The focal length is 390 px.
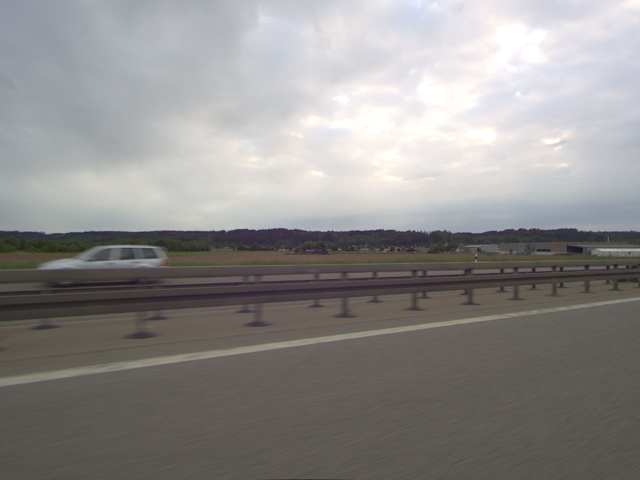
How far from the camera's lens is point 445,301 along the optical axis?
422 inches

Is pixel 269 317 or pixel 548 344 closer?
pixel 548 344

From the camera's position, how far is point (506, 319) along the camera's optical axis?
25.5 feet

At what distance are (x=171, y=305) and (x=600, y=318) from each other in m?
8.25

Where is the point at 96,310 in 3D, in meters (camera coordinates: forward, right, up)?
(5.50, -3.18, -0.96)

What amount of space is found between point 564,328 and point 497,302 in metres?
3.07

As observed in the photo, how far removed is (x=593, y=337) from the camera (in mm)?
6498

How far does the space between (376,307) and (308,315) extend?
203cm

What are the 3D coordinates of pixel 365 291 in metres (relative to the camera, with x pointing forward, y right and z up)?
(8.11, 0.93, -1.02)

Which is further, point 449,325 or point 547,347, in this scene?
point 449,325

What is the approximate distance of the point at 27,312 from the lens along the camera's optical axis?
5.08 m

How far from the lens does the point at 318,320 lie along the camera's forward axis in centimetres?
730

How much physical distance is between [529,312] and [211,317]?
22.4 feet

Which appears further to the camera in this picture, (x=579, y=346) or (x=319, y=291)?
(x=319, y=291)

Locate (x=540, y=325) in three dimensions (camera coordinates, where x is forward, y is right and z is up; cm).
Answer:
(734, 404, -151)

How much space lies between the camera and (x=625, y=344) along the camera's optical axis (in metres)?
6.12

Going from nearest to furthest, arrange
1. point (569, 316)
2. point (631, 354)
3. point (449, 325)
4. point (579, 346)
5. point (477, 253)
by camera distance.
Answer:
point (631, 354)
point (579, 346)
point (449, 325)
point (569, 316)
point (477, 253)

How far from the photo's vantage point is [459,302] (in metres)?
10.2

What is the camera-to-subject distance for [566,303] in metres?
10.1

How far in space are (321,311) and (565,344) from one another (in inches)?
180

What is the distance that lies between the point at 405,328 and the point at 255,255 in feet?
61.5

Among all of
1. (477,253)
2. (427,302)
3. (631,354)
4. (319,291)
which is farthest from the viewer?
(477,253)

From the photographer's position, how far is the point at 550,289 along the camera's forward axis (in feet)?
47.6
